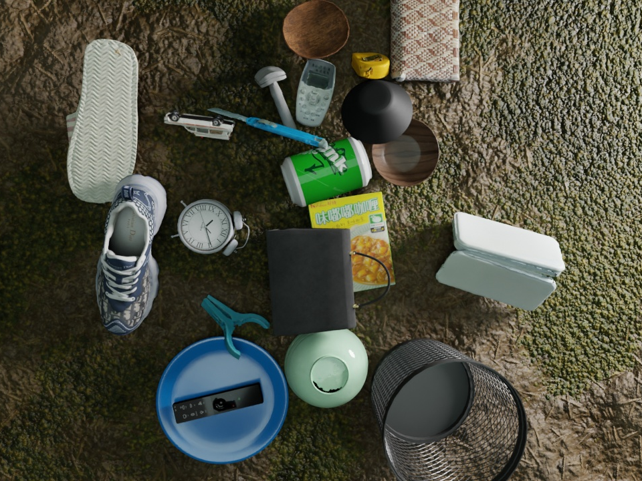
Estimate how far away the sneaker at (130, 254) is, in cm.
97.6
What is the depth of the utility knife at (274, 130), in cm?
102.6
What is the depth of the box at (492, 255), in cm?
110.9
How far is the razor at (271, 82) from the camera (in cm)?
103.5
